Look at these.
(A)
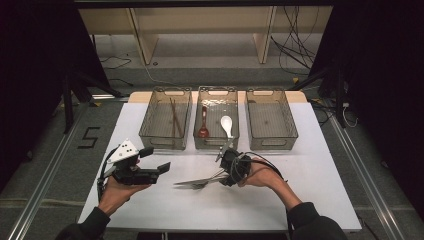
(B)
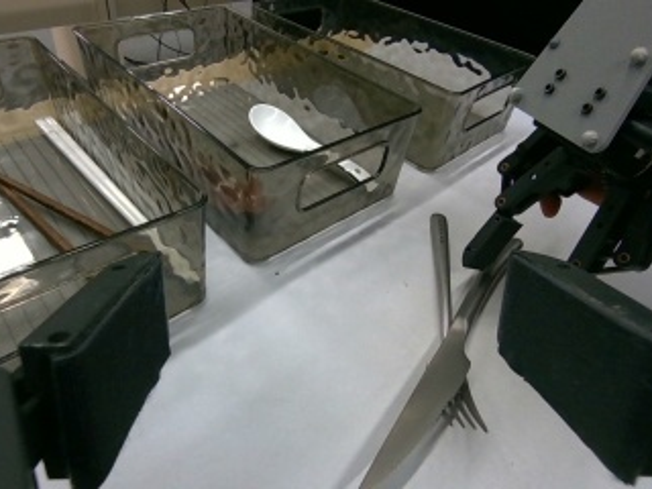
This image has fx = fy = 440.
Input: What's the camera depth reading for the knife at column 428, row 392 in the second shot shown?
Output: about 22.7 centimetres
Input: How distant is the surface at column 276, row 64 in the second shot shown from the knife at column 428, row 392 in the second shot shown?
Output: about 32.9 centimetres
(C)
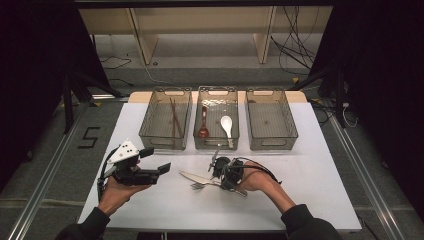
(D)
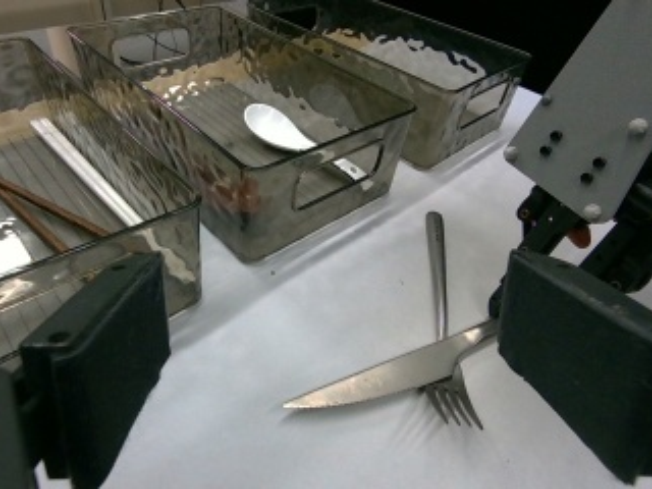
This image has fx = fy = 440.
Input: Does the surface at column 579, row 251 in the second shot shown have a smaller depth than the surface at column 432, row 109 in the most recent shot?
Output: yes
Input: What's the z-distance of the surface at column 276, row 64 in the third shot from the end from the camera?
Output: about 42.0 centimetres
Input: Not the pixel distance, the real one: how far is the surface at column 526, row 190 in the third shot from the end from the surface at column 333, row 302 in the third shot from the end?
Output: about 13.4 centimetres
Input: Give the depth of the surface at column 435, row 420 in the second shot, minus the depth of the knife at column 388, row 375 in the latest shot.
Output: -3.3 centimetres
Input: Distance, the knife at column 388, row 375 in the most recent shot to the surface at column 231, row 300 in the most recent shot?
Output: about 10.2 centimetres
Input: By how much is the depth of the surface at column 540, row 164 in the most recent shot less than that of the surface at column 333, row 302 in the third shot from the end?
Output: 8.1 centimetres
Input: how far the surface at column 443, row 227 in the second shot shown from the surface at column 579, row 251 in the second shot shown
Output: about 11.4 centimetres
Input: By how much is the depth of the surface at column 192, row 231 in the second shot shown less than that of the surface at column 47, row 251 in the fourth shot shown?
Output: 5.1 centimetres
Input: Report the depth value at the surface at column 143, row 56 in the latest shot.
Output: about 41.6 centimetres
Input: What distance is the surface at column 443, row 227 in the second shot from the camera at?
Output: about 34.6 centimetres
